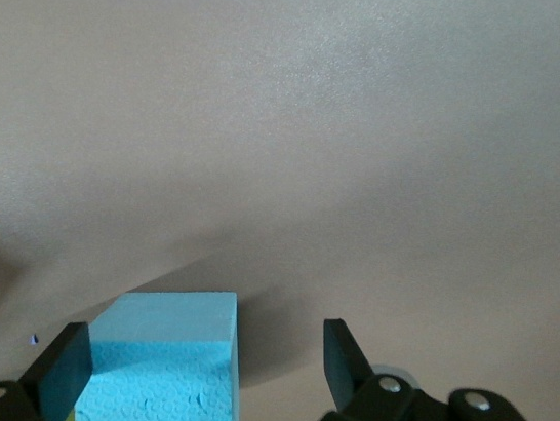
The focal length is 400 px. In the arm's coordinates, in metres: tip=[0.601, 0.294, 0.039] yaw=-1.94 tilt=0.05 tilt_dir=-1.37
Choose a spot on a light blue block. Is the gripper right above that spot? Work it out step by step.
Light blue block: at (165, 362)
Going straight down, the gripper lands at: (208, 324)
Error right in the image: about -0.017 m
Error up in the image: about -0.006 m
Image right, in the arm's axes = (cos(yaw), sin(yaw)) = (cos(-1.94), sin(-1.94)) = (-0.361, -0.933)
Image up, in the arm's axes = (-sin(yaw), cos(yaw)) = (0.933, -0.361)
Move = error right * image right + error up * image up = -0.017 * (-0.361, -0.933) + (-0.006) * (0.933, -0.361) = (0.001, 0.018) m
Target = tip + move = (0.601, 0.294) + (0.001, 0.018) = (0.602, 0.312) m
Distance to move = sqrt(0.001^2 + 0.018^2) = 0.018 m
Lined up (within 0.02 m)? 0.018 < 0.02, so yes
